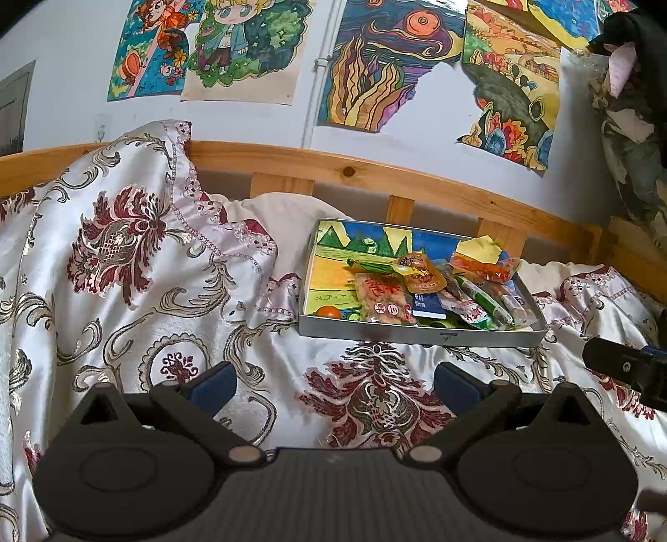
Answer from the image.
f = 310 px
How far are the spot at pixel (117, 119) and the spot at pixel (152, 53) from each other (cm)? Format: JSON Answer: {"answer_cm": 18.7}
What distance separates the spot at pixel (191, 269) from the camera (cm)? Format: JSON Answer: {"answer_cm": 36.5}
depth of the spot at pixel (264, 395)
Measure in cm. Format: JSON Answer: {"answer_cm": 26.7}
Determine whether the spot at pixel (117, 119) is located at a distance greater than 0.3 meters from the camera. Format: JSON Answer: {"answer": true}
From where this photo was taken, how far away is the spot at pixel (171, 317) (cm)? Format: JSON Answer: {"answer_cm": 26.3}
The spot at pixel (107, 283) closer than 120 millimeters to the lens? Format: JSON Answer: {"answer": false}
